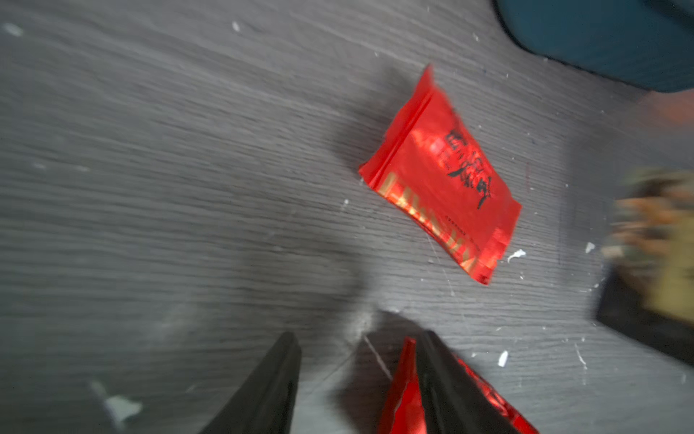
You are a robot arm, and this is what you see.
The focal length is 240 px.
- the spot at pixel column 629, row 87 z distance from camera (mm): 196
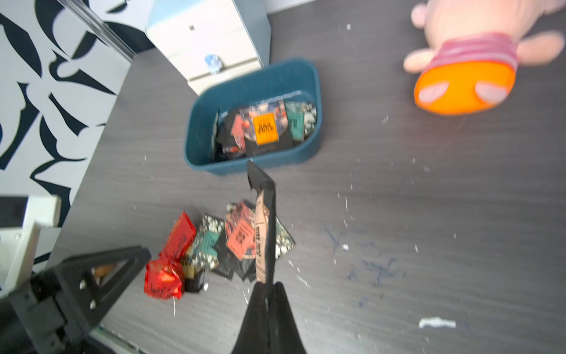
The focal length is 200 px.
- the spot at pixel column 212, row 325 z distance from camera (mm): 301
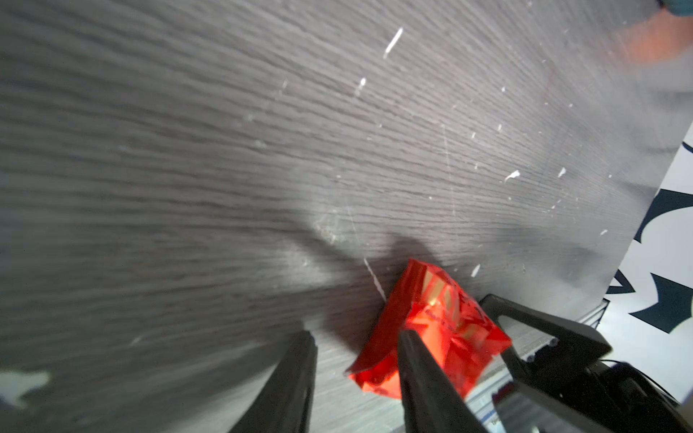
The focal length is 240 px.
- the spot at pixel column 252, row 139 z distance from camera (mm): 64
